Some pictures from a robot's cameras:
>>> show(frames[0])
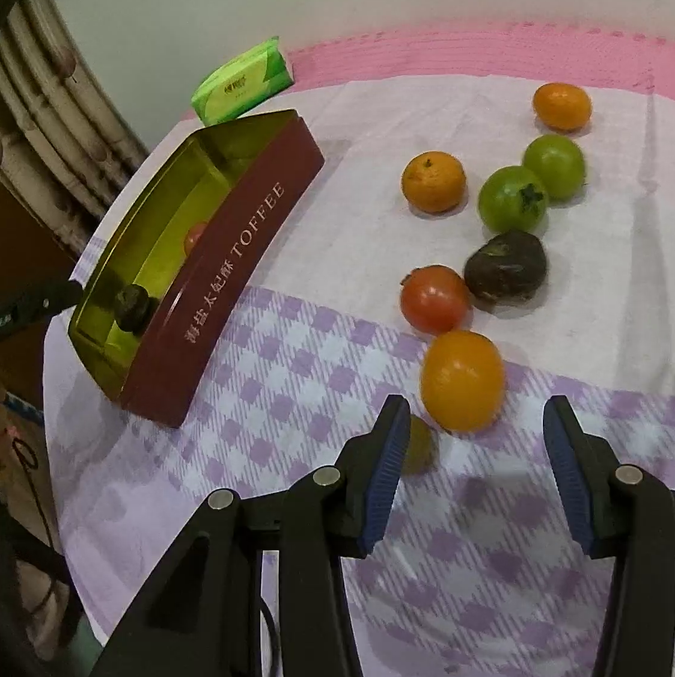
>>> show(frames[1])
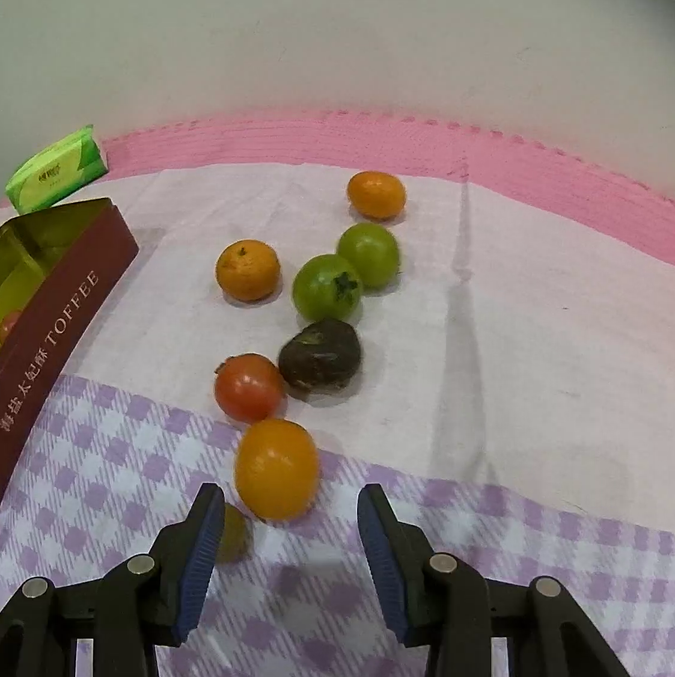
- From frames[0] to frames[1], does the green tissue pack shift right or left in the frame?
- left
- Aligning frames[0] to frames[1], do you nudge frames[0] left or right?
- left
